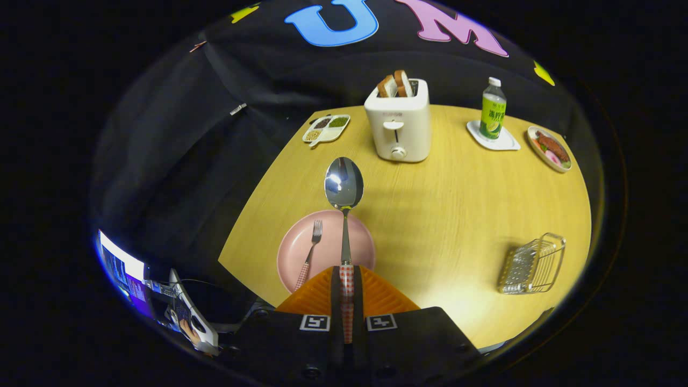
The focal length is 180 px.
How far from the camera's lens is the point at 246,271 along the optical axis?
1.177 ft

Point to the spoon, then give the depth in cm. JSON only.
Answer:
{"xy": [345, 207], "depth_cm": 19.5}

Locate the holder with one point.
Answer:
(533, 263)

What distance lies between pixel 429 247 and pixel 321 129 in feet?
1.86

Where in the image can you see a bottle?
(492, 110)

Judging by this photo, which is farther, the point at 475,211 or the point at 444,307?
the point at 475,211

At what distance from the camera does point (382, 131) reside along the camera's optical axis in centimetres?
33.2

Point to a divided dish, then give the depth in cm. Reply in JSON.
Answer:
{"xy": [326, 129], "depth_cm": 58.3}

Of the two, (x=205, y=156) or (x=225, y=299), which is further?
(x=225, y=299)

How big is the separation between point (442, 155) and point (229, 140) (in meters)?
0.95

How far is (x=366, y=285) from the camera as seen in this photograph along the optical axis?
11.1cm

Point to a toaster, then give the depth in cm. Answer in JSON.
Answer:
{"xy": [399, 126], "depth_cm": 29.0}

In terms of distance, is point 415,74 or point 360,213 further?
point 415,74

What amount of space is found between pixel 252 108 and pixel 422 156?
0.92 metres

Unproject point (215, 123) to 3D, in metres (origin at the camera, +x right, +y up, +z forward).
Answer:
(-0.678, 0.449, 0.618)

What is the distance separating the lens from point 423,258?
0.26 m

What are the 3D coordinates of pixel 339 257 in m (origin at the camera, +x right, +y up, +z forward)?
(-0.017, -0.119, 0.309)

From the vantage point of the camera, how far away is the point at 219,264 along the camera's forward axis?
0.76 m

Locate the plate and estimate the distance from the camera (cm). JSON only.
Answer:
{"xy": [290, 252], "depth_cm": 34.5}

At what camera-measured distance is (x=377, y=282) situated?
113 mm

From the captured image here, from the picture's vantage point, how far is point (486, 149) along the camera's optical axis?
0.33 metres

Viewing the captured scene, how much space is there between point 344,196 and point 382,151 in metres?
0.26

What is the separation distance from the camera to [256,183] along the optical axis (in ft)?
3.06
